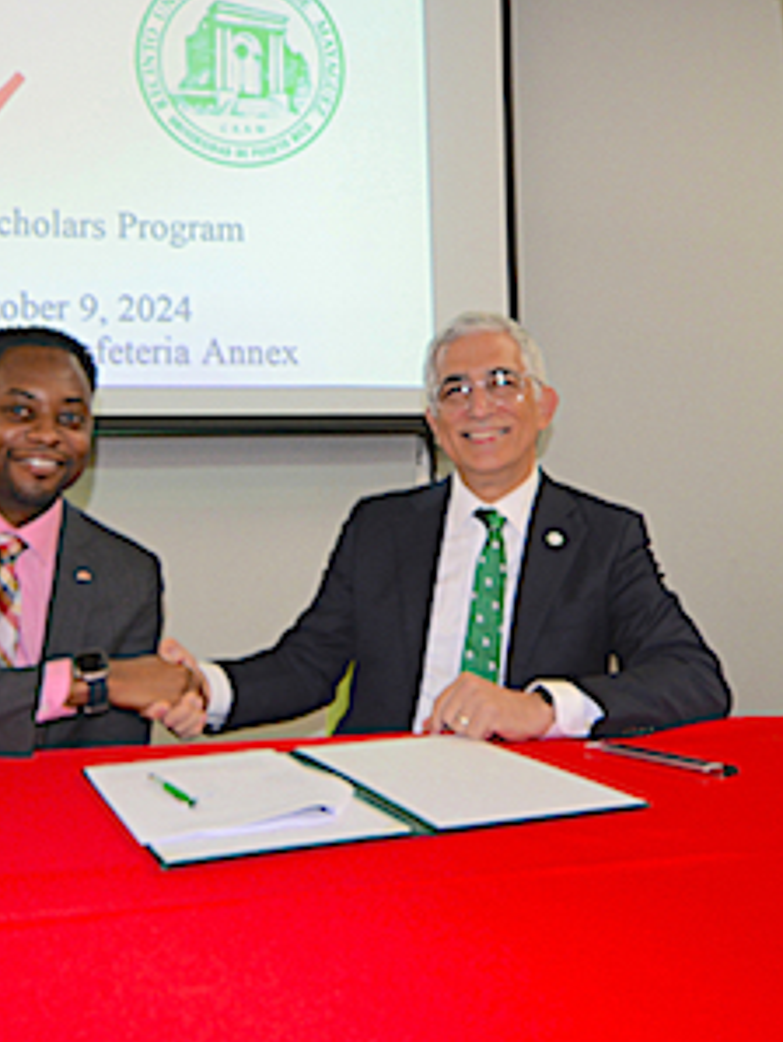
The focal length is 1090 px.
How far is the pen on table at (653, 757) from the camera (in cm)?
110.3
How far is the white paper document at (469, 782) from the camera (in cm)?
99.5
